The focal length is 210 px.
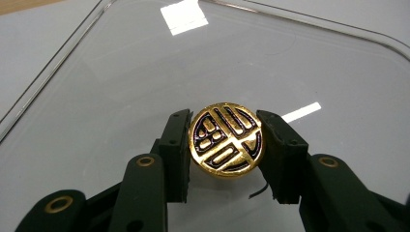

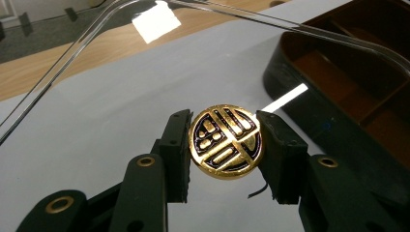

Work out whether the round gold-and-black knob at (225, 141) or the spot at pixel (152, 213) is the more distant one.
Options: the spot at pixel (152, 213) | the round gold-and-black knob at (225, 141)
the round gold-and-black knob at (225, 141)
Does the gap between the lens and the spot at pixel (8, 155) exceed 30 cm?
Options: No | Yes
No
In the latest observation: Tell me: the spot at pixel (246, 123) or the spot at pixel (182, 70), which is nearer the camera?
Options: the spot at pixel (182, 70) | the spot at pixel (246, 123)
the spot at pixel (246, 123)
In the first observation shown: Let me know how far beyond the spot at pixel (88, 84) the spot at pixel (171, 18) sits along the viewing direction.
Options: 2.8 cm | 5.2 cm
2.8 cm
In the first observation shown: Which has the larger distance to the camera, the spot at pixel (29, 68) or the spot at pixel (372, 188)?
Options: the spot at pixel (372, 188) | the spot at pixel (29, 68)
the spot at pixel (29, 68)
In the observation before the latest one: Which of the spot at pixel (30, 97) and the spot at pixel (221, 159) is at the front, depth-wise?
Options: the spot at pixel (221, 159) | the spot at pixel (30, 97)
the spot at pixel (221, 159)
